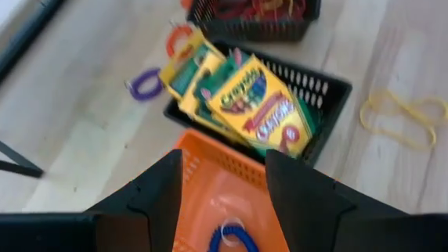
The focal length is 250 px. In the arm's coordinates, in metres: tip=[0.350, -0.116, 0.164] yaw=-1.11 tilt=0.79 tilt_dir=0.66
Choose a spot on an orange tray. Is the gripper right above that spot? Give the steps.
Orange tray: at (224, 186)
Where the gripper would land: (242, 198)
Error right in the picture ≈ -0.018 m
Error up in the picture ≈ 0.012 m
Picture right, in the arm's axes = (cos(yaw), sin(yaw)) = (cos(-1.11), sin(-1.11)) = (0.445, -0.896)
Picture up, in the arm's axes = (-sin(yaw), cos(yaw)) = (0.896, 0.445)
Move = error right × picture right + error up × picture up = -0.018 × (0.445, -0.896) + 0.012 × (0.896, 0.445) = (0.003, 0.021) m
Target = tip + move = (0.350, -0.116) + (0.003, 0.021) = (0.353, -0.095) m
Length of the move = √(0.003² + 0.021²) = 0.021 m
Lined up (within 0.02 m)? 0.021 ≥ 0.02, so no
